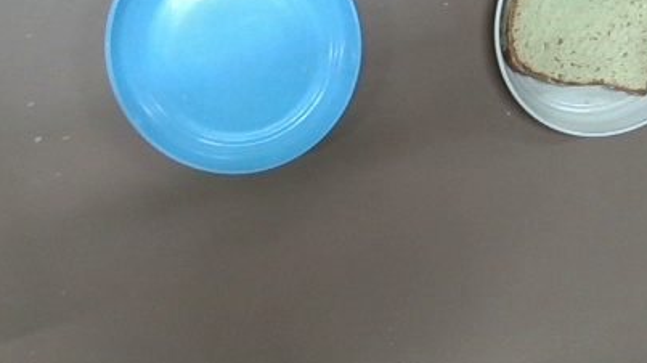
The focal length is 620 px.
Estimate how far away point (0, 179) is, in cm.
52.4
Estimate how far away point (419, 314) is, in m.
0.590
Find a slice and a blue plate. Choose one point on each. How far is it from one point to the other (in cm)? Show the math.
Slice: at (588, 10), depth ≈ 50.0 cm
Blue plate: at (235, 42), depth ≈ 50.0 cm
Offset across the image ≈ 28.7 cm
Depth offset = 50.0 - 50.0 = 0.0 cm
Distance = sqrt(offset across the image^2 + depth offset^2) = sqrt(28.7^2 + 0.0^2) = 28.7 cm
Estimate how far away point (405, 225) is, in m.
0.563
